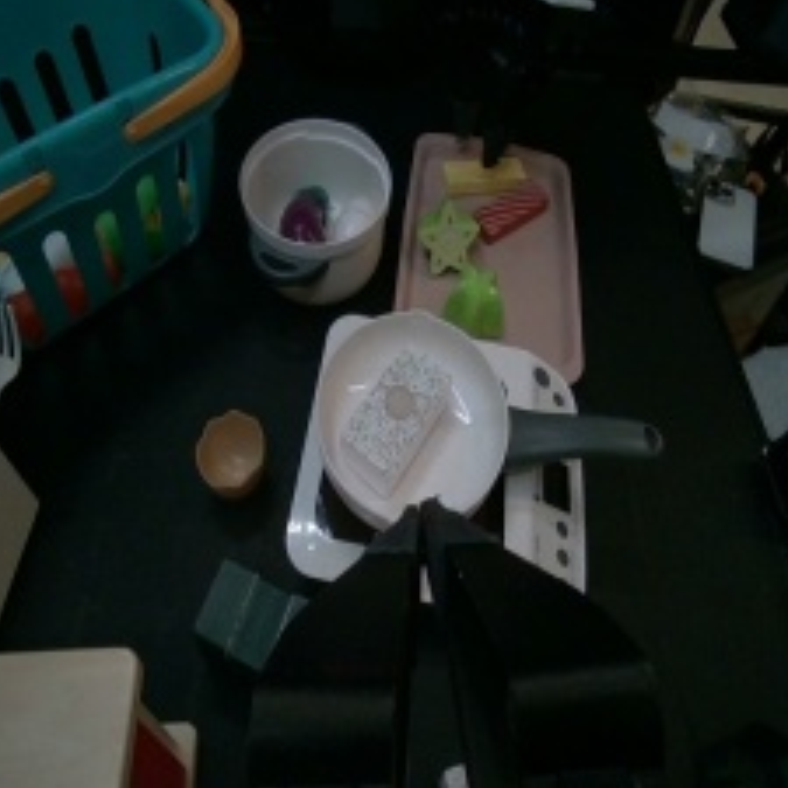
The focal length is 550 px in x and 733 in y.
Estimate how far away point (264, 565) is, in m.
0.350
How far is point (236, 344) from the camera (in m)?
0.423
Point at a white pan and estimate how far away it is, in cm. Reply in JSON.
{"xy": [474, 436], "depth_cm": 33.4}
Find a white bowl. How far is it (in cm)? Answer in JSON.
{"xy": [313, 204], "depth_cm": 46.2}
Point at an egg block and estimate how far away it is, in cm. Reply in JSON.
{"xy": [471, 176], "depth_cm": 50.8}
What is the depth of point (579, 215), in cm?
51.5
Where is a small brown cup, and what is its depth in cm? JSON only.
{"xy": [229, 450], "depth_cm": 36.3}
